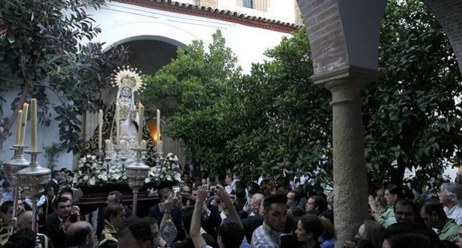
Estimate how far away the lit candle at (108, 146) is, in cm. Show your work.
Opposite edges: (108, 139), (108, 153)
Actual size ~ 31.5 cm
Size in the image = 153 - 139 = 14 px
Focal length ~ 430 px
Distance = focal length * actual size / size in the image = 430 * 31.5 / 14 = 967.5 cm
